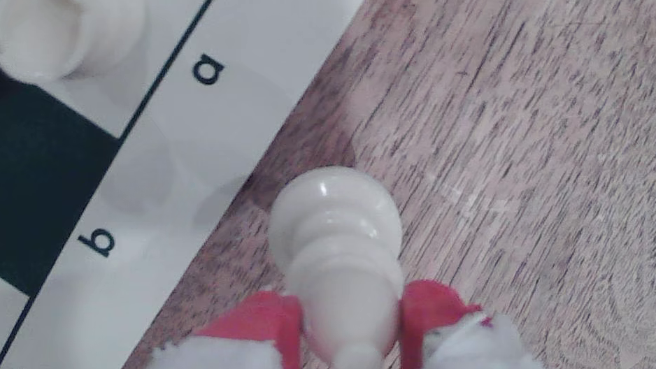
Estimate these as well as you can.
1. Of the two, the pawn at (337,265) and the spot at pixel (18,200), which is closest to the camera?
The pawn at (337,265) is closer.
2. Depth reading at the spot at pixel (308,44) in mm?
It's about 146mm away.
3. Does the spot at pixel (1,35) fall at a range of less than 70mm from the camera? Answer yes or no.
no
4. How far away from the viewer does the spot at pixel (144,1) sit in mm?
I'd estimate 143mm.
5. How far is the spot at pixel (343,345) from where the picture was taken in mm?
107mm, roughly.
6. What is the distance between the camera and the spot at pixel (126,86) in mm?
147mm.
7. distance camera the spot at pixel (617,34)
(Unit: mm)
Its depth is about 150mm.
